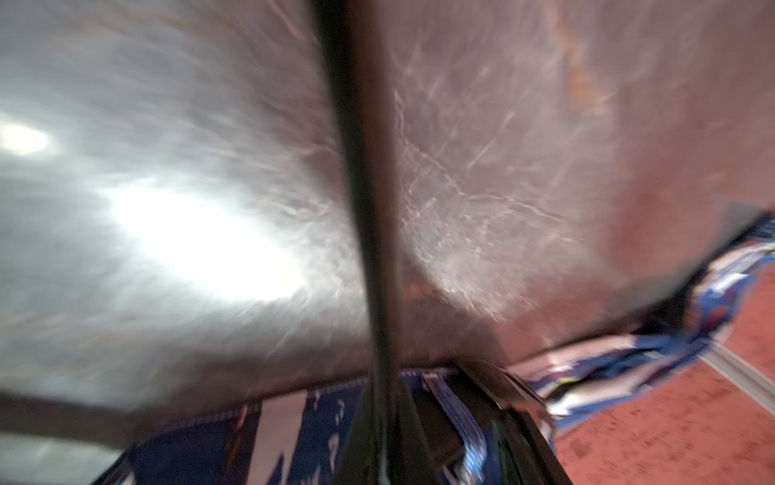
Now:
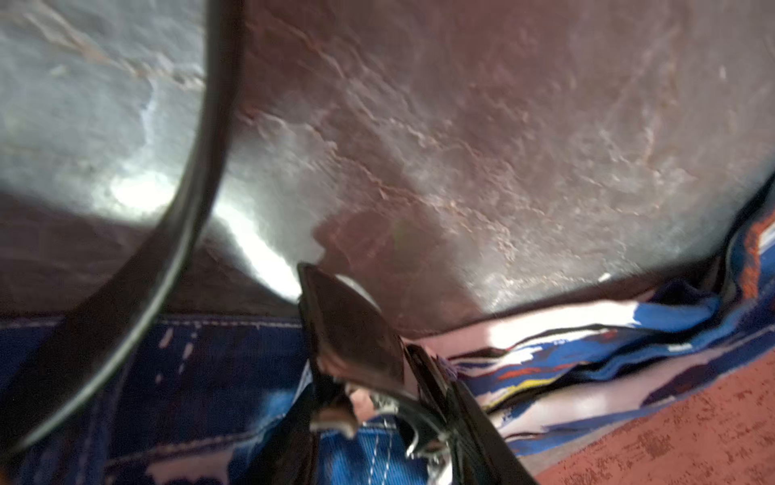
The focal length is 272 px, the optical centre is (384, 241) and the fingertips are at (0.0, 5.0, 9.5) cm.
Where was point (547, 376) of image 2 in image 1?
[578, 376]
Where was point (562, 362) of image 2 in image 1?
[587, 368]
